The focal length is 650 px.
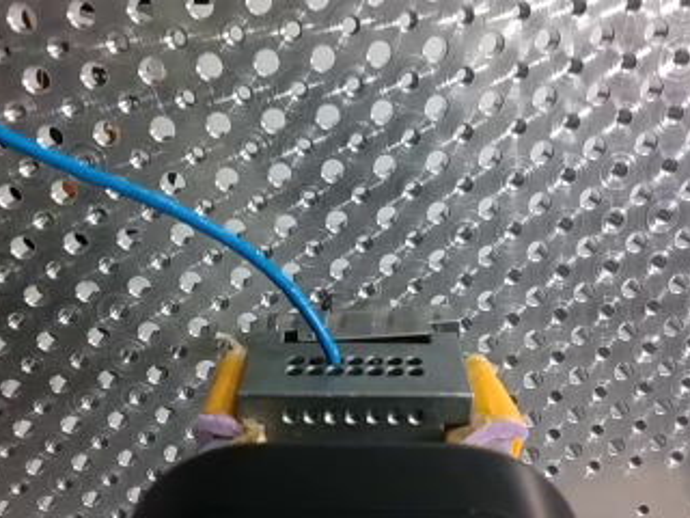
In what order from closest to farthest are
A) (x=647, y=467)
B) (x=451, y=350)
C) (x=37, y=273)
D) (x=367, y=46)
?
(x=451, y=350) → (x=367, y=46) → (x=37, y=273) → (x=647, y=467)

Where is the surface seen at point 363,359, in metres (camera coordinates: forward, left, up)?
(0.122, -0.003, -0.019)

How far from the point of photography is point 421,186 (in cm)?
25.0

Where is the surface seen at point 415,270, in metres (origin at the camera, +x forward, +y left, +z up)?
(0.261, -0.028, -0.005)

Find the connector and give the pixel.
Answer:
[352, 374]

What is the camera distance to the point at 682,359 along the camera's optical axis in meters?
0.283

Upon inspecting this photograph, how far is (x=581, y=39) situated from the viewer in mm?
235

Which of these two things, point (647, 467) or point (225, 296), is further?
point (647, 467)

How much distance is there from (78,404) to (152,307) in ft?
0.184

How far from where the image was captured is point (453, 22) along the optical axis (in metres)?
0.230

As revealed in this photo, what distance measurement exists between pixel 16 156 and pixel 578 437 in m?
0.260

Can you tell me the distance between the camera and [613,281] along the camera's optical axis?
0.268 metres

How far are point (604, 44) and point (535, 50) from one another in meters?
0.025

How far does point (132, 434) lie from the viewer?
0.280m

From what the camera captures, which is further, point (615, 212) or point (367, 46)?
point (615, 212)

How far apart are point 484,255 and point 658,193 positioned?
71 mm

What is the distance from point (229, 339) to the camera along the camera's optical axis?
10.54 inches

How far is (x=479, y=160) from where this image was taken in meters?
0.248
